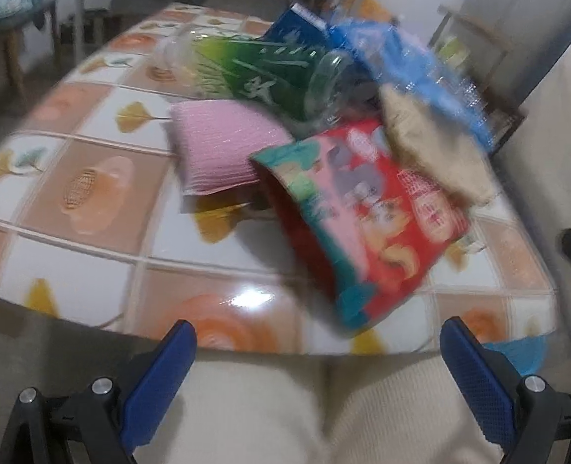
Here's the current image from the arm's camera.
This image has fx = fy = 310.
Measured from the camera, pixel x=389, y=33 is 25.9 centimetres away.
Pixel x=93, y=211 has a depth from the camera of 17.3 centimetres.
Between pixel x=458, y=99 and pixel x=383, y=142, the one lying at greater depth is pixel x=458, y=99.
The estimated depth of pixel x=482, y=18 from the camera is 130.9 centimetres.
